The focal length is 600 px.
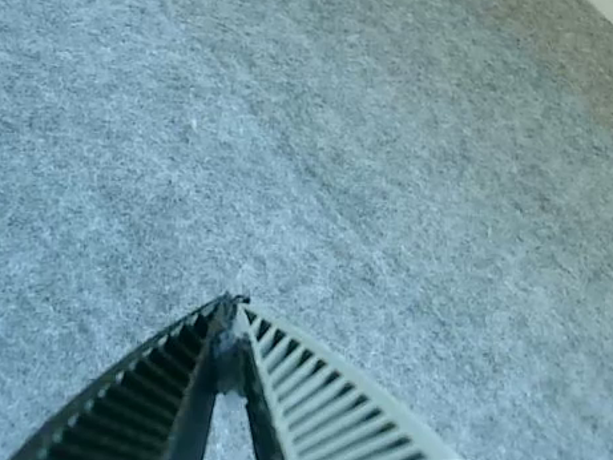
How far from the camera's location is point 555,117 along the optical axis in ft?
1.091

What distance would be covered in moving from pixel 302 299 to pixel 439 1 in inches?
8.32

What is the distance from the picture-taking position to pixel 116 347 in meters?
0.181

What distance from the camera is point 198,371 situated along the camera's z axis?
10.7 cm

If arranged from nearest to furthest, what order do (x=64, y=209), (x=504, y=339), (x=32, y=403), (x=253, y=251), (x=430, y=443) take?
(x=430, y=443), (x=32, y=403), (x=64, y=209), (x=253, y=251), (x=504, y=339)

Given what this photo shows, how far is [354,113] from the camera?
271mm

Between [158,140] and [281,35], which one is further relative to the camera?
[281,35]

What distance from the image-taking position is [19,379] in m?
0.166

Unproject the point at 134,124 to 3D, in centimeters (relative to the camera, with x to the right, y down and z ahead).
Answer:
(-6.4, -4.0, 22.1)

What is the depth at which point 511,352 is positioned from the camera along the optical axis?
9.63 inches

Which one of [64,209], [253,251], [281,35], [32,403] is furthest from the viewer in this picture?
[281,35]

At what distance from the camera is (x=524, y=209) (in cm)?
28.8

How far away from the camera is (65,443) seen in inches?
3.33

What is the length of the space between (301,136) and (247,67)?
3.9 cm

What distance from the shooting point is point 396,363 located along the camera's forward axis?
0.220 m

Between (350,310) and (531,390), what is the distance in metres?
0.080

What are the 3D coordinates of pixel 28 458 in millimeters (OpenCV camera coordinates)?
(-38, 31, 81)

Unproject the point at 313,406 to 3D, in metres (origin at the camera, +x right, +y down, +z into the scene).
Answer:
(0.001, 0.028, 0.095)

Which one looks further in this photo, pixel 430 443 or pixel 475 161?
pixel 475 161

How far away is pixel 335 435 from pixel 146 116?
0.549ft

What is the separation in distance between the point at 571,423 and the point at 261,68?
190mm

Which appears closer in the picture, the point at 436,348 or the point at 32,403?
the point at 32,403

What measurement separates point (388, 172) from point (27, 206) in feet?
0.479
